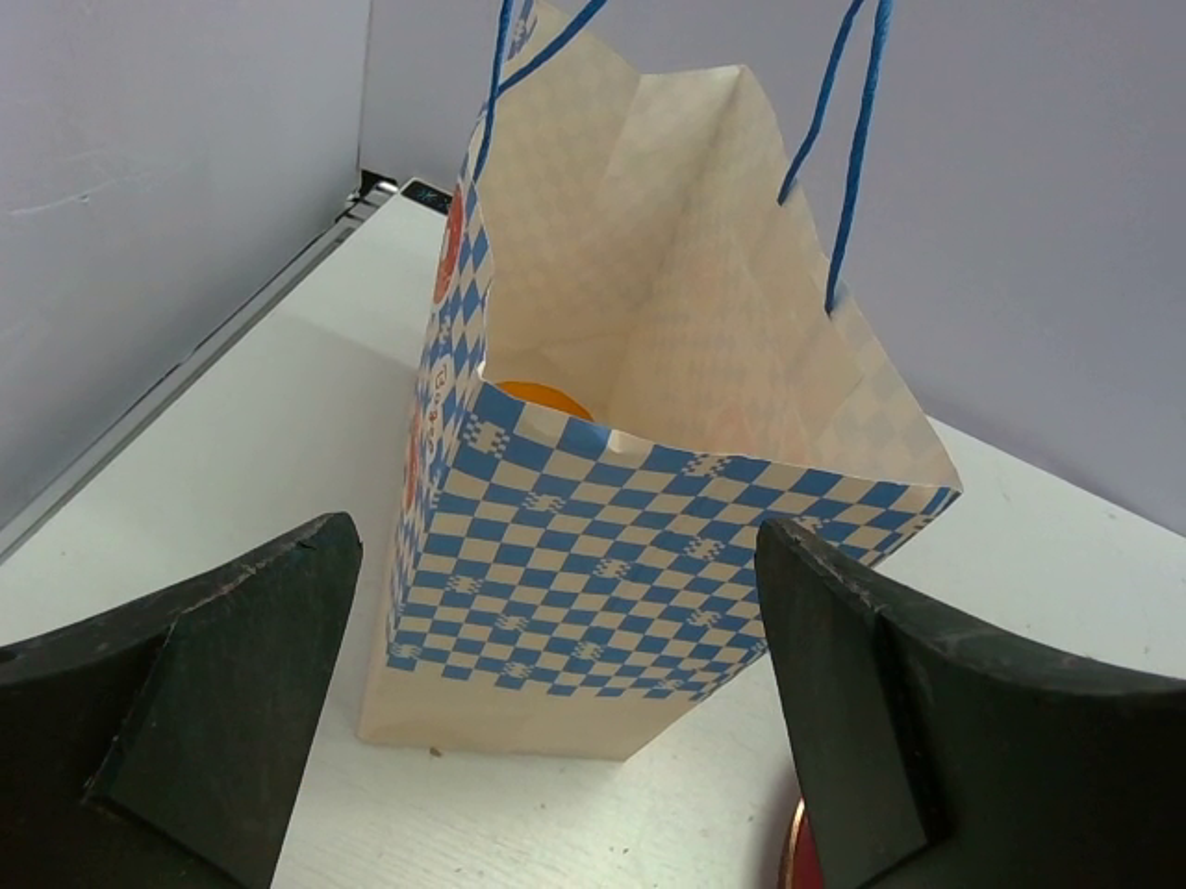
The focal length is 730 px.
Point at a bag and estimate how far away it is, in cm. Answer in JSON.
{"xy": [627, 269], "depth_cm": 45.9}
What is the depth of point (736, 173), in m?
0.364
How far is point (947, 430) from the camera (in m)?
0.719
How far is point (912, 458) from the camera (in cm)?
22.9
